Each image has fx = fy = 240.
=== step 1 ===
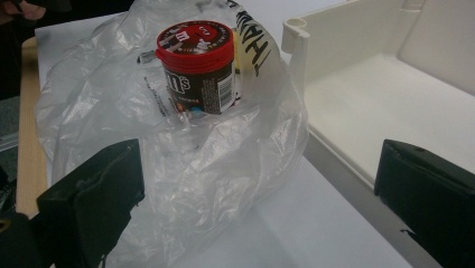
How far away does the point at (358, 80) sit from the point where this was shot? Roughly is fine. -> About 272mm.
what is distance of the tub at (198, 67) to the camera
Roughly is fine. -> About 190mm.
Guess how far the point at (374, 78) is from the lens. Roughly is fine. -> About 274mm.
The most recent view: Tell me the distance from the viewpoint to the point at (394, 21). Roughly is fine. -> About 277mm.
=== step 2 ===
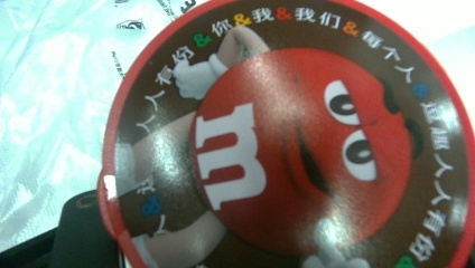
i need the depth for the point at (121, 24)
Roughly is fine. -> About 183mm.
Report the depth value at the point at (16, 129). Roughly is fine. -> About 130mm.
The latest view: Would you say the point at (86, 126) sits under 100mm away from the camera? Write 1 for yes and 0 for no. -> 0
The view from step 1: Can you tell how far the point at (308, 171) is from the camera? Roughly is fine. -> About 197mm.
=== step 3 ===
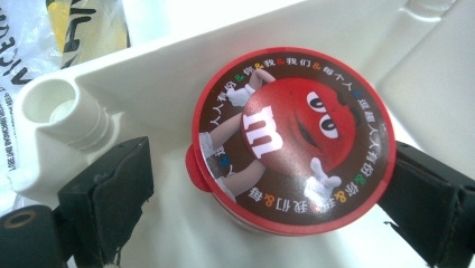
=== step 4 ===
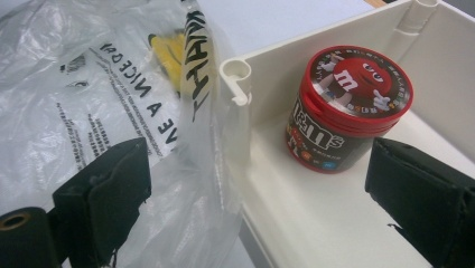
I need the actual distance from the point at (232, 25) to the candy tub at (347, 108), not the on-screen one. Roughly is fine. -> About 208mm.
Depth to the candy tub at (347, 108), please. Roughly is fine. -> About 136mm.
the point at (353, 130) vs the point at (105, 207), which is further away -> The point at (353, 130).
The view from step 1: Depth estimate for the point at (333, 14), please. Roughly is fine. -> About 224mm.
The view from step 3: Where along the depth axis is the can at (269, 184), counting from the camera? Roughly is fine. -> About 69mm.
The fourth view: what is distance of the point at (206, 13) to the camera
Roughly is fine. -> About 306mm.
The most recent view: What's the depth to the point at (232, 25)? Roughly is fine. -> About 294mm.
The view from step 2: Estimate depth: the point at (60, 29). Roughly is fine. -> About 153mm.
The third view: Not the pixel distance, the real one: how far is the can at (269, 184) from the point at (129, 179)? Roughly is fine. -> About 43mm.
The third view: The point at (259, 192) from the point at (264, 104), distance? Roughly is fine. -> About 28mm.
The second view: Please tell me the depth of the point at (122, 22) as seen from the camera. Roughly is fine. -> About 183mm.
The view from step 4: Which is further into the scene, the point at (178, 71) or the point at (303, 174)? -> The point at (178, 71).
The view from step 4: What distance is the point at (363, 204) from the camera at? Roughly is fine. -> About 181mm.
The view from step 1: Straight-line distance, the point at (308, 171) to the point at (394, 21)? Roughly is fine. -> About 216mm.
